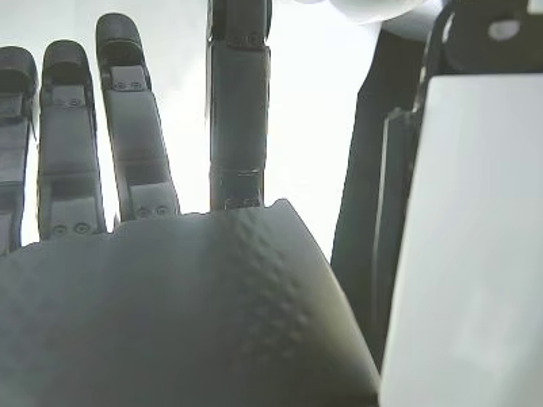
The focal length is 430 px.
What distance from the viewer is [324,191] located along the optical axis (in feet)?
1.633

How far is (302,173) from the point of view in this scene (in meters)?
0.468

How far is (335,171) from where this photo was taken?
1.613 feet

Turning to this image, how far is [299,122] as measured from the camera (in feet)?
1.423

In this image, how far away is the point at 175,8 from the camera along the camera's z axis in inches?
11.92
